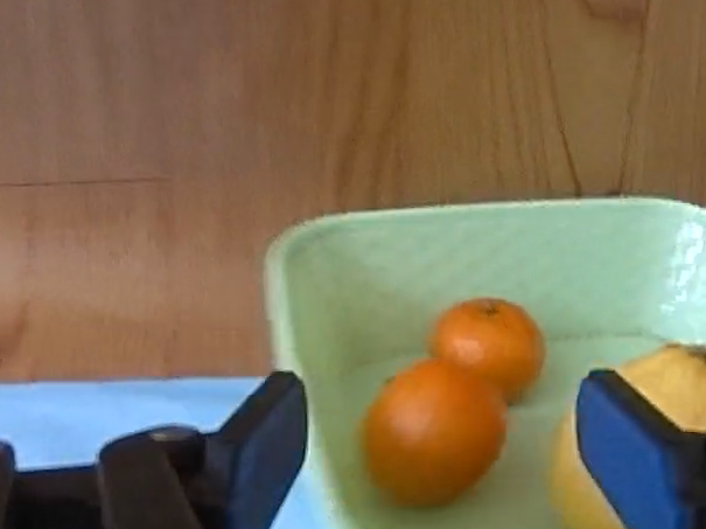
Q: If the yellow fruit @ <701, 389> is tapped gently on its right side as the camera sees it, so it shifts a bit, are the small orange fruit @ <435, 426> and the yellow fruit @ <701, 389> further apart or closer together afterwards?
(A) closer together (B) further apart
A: A
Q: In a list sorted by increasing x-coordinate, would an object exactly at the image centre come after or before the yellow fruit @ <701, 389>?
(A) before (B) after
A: A
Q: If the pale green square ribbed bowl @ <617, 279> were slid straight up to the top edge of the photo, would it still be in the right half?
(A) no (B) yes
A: B
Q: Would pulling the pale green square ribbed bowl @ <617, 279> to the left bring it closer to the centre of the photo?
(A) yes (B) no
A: A
